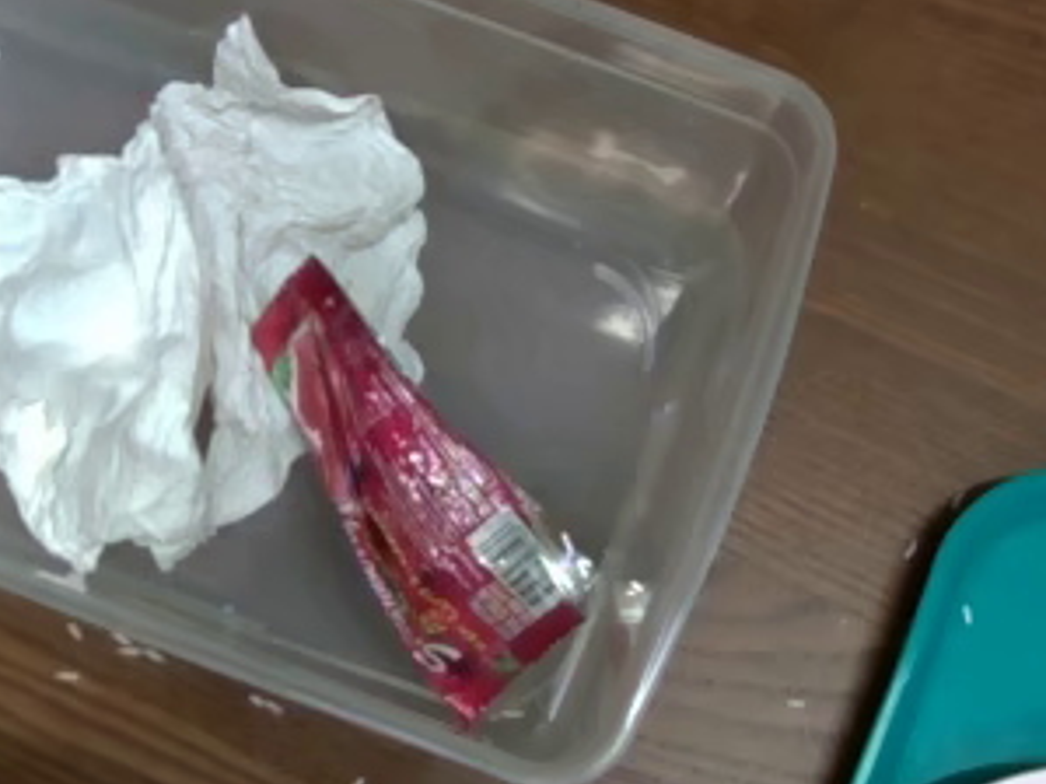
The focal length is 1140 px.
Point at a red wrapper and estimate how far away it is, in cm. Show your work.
Position in the image: (474, 575)
Edge pixels: (265, 312), (535, 661)
Size in the image = sqrt((535 - 265)^2 + (661 - 312)^2) = 441 px
Real size ≈ 13.1 cm
Distance from the camera = focal length * real size / size in the image = 1140 * 13.1 / 441 = 33.9 cm
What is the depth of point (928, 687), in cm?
35.9
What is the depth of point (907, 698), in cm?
35.2
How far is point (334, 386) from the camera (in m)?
0.34
